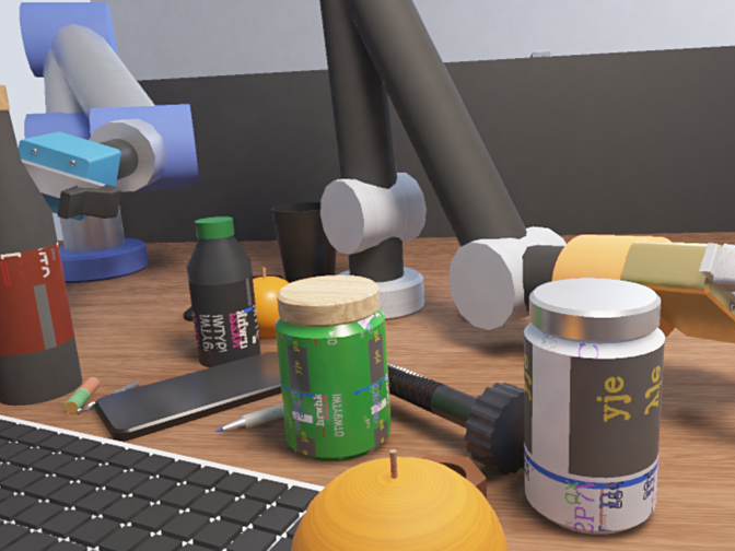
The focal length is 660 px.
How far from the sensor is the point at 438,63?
567 millimetres

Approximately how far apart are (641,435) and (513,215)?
0.273 meters

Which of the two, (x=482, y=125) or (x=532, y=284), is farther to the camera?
(x=482, y=125)

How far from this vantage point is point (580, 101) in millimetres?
945

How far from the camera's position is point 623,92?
3.054 ft

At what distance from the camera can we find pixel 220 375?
0.517 m

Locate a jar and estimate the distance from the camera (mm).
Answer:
[333,366], 374 mm

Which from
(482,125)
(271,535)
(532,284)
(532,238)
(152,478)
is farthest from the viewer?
(482,125)

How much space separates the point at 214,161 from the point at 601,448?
0.896 meters

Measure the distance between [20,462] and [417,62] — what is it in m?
0.412

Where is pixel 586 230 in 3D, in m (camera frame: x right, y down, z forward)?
(0.334, -0.069, 0.989)

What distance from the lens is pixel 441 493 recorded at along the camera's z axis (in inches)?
8.98

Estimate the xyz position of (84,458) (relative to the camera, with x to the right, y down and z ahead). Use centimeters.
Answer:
(-16.3, 10.6, 39.0)

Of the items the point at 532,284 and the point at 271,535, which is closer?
the point at 271,535

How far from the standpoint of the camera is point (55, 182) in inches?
23.41

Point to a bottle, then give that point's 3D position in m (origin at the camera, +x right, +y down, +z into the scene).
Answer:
[14,260], at (-0.250, -0.011, 0.484)

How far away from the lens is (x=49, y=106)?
2.909 feet

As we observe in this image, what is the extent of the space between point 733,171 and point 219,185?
2.571 feet

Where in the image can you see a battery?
(81, 395)

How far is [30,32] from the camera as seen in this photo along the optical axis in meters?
0.897

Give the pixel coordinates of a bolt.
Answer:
(486, 419)
